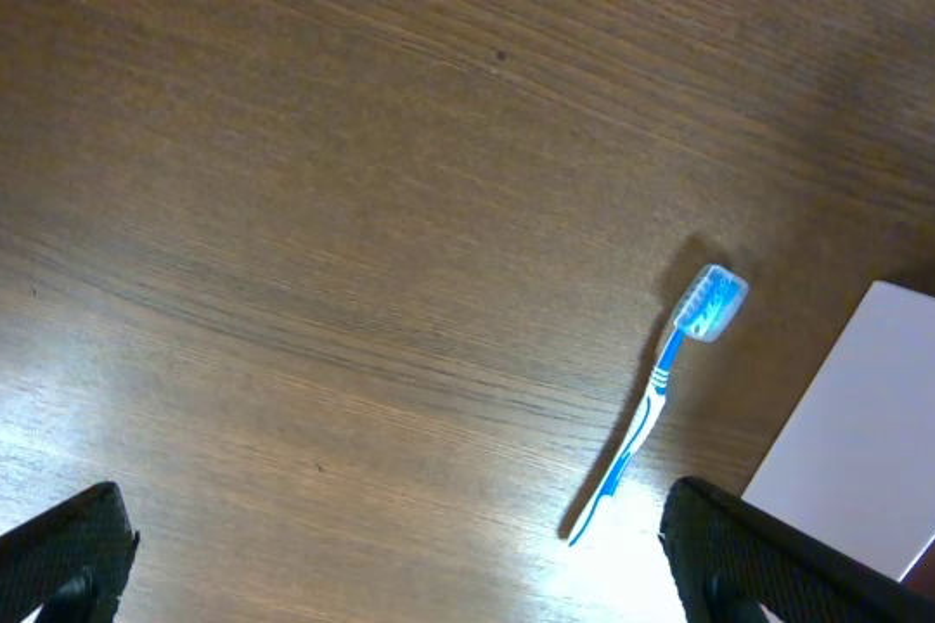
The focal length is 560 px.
- forward distance from the jaw tips along the approach axis to the blue toothbrush @ (715, 295) (mm): 181
- the blue toothbrush @ (715, 295) horizontal side vs hand: right
